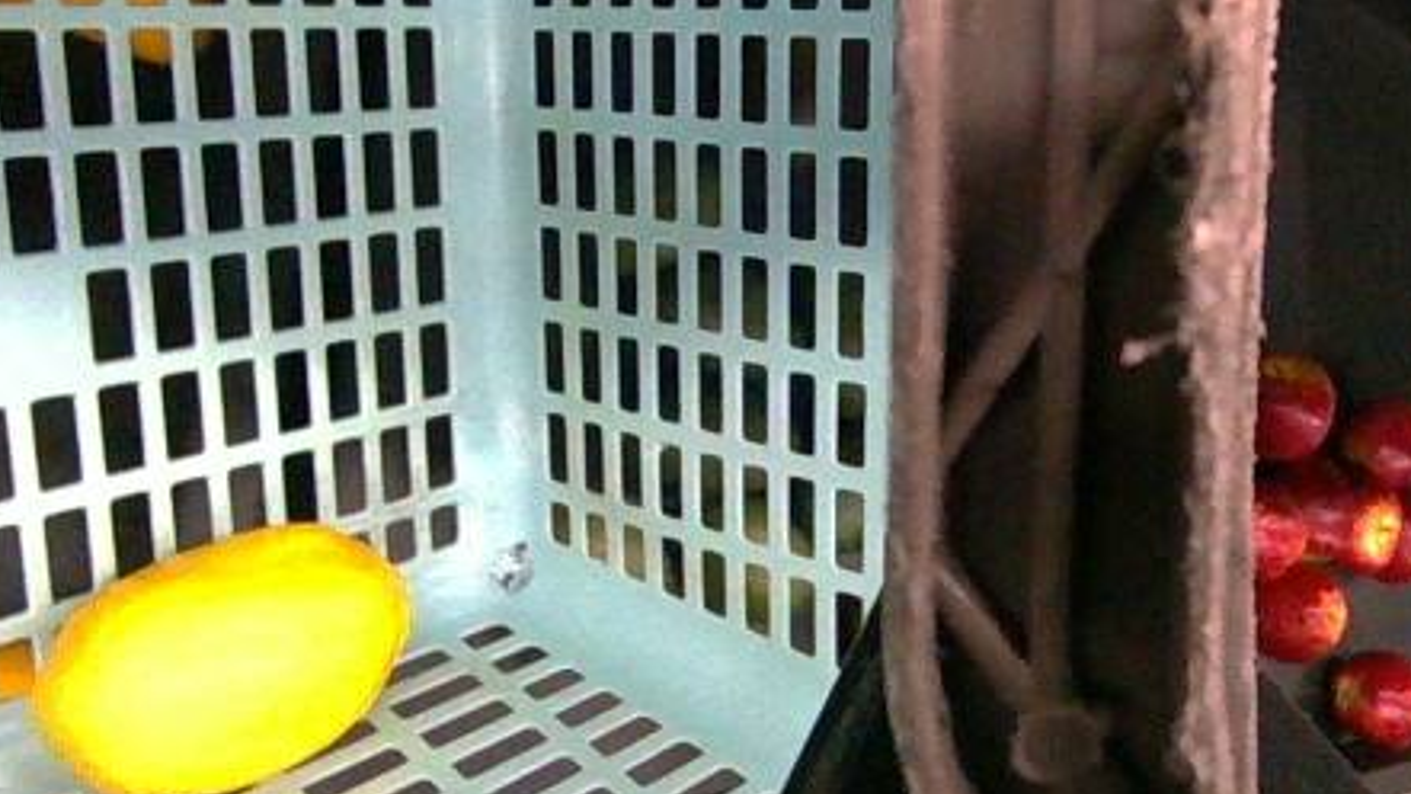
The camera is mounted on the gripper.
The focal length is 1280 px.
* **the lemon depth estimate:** 28.7 cm
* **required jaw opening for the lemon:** 5.6 cm
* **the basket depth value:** 32.7 cm
